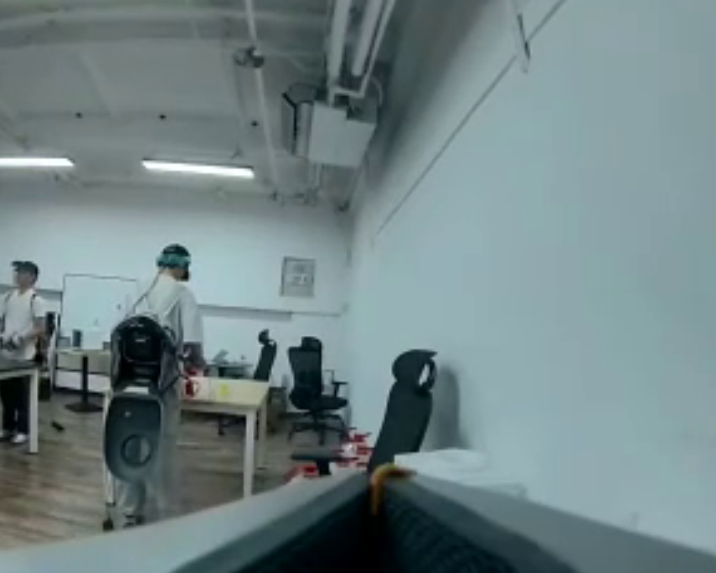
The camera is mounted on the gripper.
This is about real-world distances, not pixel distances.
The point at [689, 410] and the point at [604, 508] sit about 282 mm from each other.
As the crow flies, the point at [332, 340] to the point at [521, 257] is 4127 mm.
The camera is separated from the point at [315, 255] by 5021 mm.
